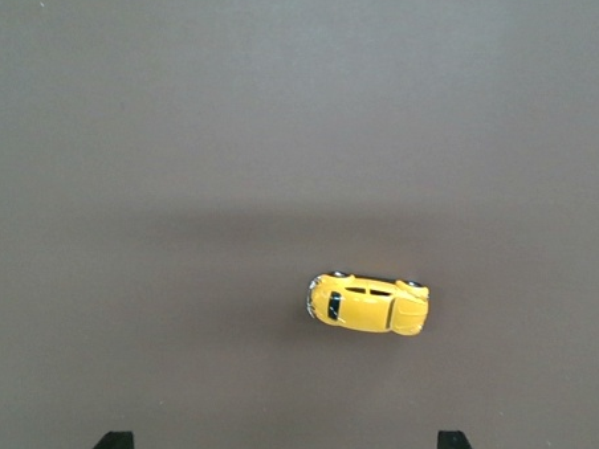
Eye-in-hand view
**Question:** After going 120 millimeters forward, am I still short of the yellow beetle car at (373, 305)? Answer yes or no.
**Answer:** yes

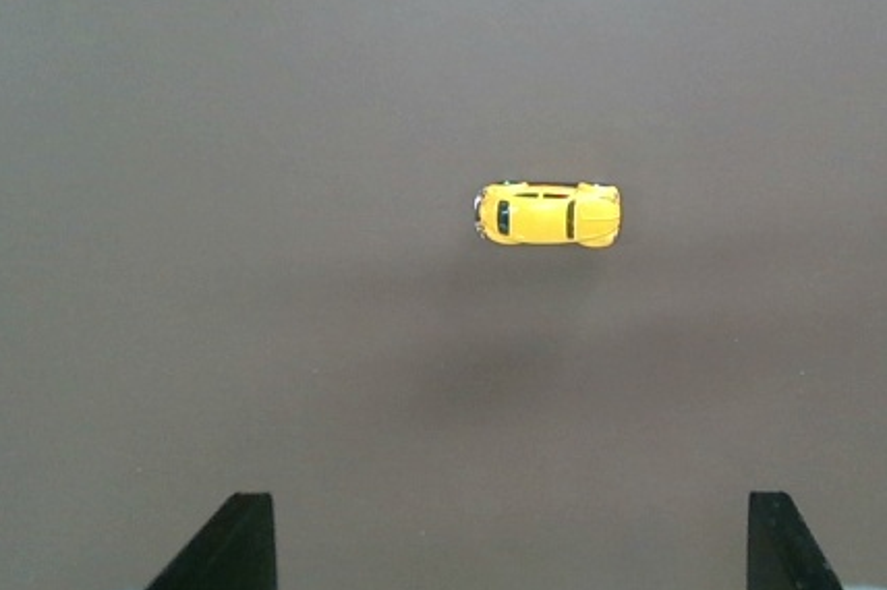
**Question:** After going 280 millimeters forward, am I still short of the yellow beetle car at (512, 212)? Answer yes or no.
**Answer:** yes

